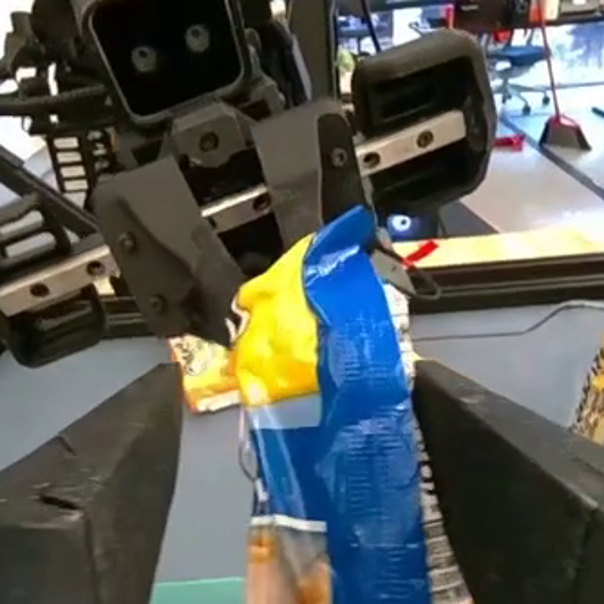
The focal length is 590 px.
How far off is the blue Maruchan noodle packet at (x=337, y=541) from the hand's fingertips? Give it in cm. -> 2.6cm.
